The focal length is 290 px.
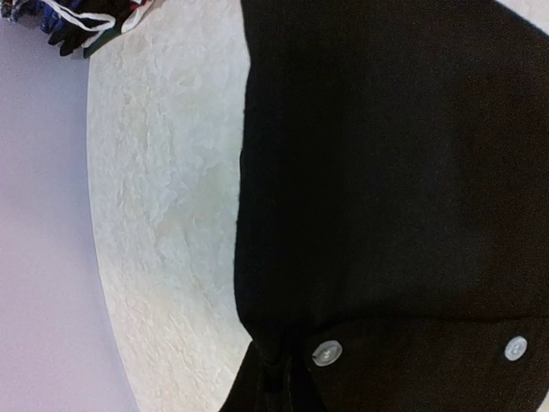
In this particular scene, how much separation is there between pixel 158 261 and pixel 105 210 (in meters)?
0.144

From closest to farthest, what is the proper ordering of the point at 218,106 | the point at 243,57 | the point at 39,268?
the point at 243,57
the point at 218,106
the point at 39,268

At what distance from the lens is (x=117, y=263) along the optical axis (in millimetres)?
393

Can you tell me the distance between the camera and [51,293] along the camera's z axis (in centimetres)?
37.6

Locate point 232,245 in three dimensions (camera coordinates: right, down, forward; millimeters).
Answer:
(-36, 39, 260)

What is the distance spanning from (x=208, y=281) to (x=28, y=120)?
377 millimetres

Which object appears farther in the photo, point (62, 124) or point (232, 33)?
point (62, 124)

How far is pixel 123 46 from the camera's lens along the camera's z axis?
327 mm

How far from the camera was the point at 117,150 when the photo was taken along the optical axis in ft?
1.152

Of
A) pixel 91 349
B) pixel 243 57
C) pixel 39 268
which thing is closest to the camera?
pixel 243 57

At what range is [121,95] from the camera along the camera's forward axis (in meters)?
0.336

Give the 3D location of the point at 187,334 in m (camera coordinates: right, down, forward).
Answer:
(-0.104, 0.161, 0.321)

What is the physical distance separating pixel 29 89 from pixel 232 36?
35.6 centimetres

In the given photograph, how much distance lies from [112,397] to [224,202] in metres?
0.541

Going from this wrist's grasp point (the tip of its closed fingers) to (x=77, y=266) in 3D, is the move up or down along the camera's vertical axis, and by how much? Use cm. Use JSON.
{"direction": "down", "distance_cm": 5.9}

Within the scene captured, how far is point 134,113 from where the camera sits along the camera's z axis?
0.323 meters

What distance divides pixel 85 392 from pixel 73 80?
0.578m

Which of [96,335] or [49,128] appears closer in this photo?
[49,128]

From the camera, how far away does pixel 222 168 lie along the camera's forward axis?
25.5 cm

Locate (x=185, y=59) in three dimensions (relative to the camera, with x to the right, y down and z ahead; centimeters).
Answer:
(-8.9, -14.5, 26.6)

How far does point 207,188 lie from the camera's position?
0.880ft

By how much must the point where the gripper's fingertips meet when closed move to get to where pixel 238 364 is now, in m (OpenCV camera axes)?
(-0.038, 0.124, 0.189)

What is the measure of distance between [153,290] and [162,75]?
262mm

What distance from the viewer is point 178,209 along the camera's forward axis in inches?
11.61

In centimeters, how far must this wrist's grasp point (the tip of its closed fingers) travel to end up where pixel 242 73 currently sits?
21.4

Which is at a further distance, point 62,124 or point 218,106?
point 62,124
